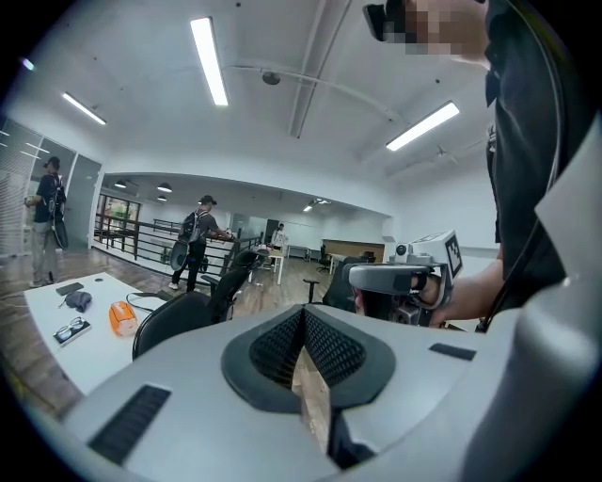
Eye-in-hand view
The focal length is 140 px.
**What is the depth value of the spot at (326, 285) in m?**
3.95

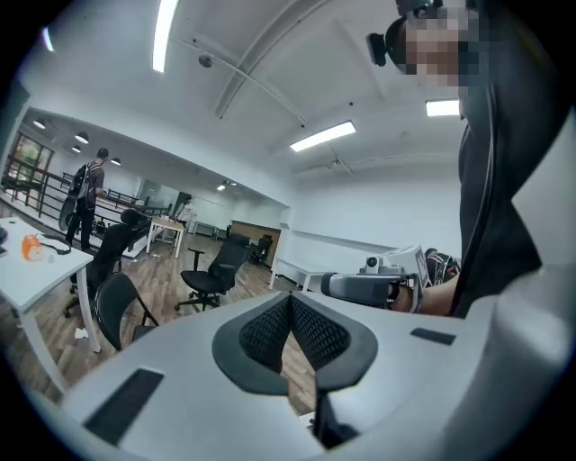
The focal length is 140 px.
**What is the depth value of the spot at (191, 141) in m?**
2.15

